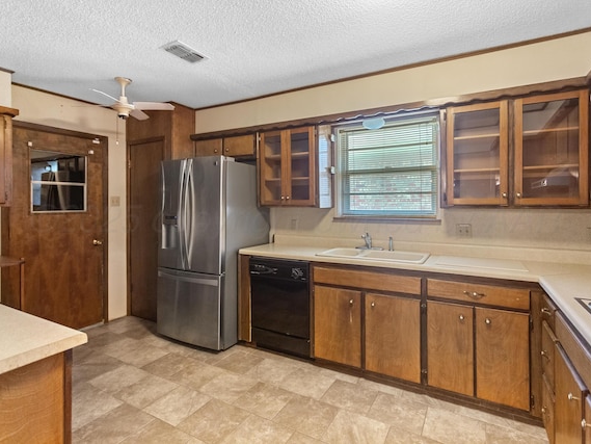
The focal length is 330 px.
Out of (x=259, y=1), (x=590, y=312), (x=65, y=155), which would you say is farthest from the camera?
(x=65, y=155)

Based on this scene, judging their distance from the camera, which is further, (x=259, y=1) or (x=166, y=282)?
(x=166, y=282)

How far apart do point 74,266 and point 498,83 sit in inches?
171

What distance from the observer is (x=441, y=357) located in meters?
2.29

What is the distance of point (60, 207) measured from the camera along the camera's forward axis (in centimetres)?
345

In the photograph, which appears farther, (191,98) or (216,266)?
(191,98)

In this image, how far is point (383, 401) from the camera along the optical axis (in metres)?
2.29

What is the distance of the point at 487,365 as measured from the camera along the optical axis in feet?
7.03

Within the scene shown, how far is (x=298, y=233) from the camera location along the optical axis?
3502 millimetres

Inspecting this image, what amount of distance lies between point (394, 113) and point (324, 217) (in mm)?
1158

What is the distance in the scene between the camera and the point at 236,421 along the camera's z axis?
6.86 ft

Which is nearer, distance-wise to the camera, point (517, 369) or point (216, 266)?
point (517, 369)

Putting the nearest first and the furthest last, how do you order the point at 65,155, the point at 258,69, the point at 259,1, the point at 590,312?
the point at 590,312
the point at 259,1
the point at 258,69
the point at 65,155

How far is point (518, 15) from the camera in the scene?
2.08m

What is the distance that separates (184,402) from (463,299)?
2021 mm

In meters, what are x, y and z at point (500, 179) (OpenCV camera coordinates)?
(1.45, -0.30, 2.36)

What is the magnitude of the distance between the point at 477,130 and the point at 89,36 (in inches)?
112

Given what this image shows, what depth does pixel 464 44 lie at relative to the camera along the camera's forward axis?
2446 mm

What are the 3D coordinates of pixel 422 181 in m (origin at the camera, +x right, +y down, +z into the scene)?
(1.13, -0.36, 2.95)

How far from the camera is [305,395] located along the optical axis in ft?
7.78

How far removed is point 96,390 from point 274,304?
4.84ft

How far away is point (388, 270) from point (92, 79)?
3.10m

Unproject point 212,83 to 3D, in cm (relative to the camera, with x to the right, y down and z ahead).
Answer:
(-80, -134, 322)
